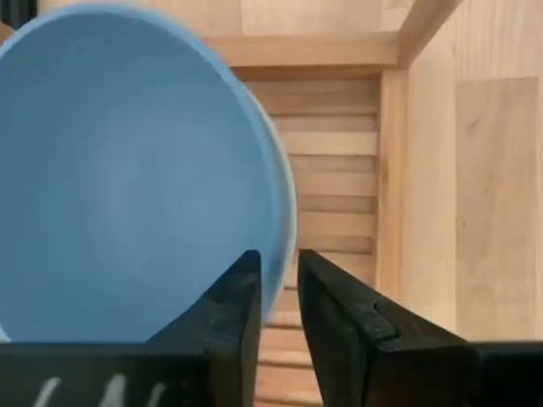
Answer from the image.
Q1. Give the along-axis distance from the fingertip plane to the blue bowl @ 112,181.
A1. 0.082m

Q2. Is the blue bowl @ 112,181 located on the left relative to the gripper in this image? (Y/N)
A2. Y

